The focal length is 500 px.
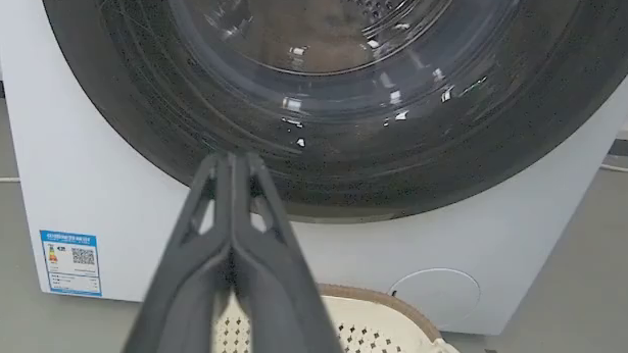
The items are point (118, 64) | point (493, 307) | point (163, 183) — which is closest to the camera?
point (118, 64)

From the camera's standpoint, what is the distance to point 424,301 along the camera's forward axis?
2.166 ft

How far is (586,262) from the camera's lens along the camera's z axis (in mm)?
914

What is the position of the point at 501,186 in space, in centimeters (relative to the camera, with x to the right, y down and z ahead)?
(19.4, 0.9, 55.8)

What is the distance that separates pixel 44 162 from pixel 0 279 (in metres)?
0.271

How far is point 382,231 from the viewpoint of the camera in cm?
58.6

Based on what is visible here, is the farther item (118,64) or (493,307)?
(493,307)

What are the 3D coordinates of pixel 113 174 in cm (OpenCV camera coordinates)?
(-21.5, 0.0, 51.5)

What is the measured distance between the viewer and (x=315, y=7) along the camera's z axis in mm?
467

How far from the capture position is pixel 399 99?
1.620ft

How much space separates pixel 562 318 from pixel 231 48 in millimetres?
642

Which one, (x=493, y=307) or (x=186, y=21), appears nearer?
(x=186, y=21)

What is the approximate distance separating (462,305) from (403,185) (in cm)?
25.8

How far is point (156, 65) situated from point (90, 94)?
6.6 cm

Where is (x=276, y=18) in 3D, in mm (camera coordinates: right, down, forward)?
(-36, -150, 468)

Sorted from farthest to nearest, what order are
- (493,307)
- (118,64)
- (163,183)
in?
(493,307) > (163,183) > (118,64)

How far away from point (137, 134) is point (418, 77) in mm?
273

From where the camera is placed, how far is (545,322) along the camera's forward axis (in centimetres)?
78.9

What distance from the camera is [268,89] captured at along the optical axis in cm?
49.1

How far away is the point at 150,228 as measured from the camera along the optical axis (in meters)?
0.562

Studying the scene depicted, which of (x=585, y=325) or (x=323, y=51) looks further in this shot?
(x=585, y=325)

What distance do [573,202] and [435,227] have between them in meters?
0.144

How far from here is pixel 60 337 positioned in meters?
0.609
